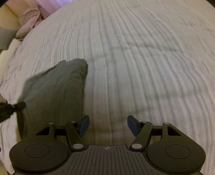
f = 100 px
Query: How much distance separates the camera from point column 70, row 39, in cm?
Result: 25.7
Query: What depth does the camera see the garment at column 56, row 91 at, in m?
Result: 0.170
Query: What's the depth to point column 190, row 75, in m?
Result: 0.122
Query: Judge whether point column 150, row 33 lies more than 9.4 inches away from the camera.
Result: no
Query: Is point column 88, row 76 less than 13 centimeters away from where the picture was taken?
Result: no
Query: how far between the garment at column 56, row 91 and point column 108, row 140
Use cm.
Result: 12.6
